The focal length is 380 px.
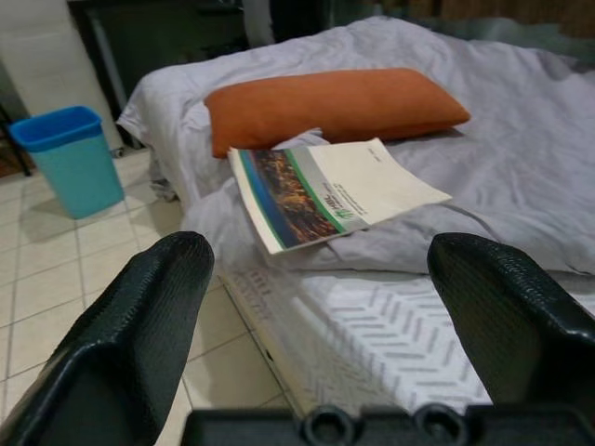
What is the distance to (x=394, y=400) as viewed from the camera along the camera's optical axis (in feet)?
1.245

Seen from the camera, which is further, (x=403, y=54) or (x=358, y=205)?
(x=403, y=54)

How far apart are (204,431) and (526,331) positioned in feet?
0.175

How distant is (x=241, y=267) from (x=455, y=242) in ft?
1.573

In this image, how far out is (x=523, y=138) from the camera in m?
0.736

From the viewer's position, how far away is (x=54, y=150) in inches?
50.20

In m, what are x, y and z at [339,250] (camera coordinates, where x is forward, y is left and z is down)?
(0.482, -0.049, 0.038)

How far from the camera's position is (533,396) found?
6.6 centimetres

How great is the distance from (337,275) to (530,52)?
97.1 centimetres

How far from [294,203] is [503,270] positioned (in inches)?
18.55

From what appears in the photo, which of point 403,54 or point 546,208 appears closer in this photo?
point 546,208

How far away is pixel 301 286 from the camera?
0.515 metres

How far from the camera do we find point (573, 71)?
3.122 feet

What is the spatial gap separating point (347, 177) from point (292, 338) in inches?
10.21

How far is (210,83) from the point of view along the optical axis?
1.090 m

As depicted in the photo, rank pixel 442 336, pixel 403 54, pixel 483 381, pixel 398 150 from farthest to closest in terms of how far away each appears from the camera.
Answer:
pixel 403 54 → pixel 398 150 → pixel 442 336 → pixel 483 381

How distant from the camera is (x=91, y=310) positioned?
64 millimetres

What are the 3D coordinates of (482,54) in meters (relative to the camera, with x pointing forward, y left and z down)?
(1.100, -0.516, -0.471)

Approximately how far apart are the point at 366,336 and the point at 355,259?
0.095 metres

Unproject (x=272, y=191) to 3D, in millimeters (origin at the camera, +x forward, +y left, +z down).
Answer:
(553, 39, -40)

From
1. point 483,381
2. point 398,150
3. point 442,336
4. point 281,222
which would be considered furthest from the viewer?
point 398,150

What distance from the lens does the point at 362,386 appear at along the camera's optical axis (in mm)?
421

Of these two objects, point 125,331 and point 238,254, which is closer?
point 125,331
